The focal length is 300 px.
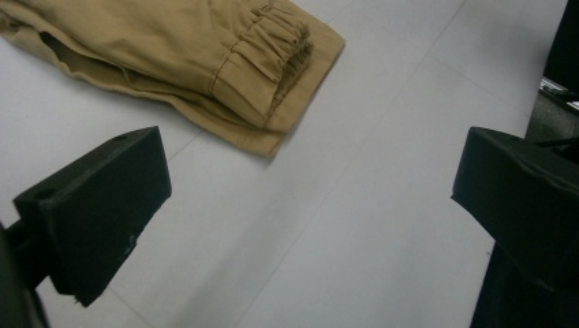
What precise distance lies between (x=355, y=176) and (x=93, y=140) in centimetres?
16.9

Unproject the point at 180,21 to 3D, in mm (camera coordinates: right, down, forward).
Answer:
(-71, -94, 194)

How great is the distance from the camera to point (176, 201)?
0.173m

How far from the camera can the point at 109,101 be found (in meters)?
0.197

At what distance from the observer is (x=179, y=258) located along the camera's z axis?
15.9 cm

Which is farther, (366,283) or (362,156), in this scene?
(362,156)

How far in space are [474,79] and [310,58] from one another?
0.162 meters

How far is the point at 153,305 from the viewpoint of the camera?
146mm

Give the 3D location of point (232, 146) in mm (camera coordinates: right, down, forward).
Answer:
(-38, -12, 197)

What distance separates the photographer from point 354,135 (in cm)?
21.9

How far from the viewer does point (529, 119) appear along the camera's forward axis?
264 mm

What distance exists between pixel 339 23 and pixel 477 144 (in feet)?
0.778

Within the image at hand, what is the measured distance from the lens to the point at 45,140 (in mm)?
177

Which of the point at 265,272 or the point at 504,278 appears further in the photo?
the point at 504,278

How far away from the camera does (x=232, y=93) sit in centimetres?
18.4

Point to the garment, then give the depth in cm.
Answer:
(205,55), 18.6 cm

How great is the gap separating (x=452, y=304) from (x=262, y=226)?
0.121m

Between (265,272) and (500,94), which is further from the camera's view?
(500,94)
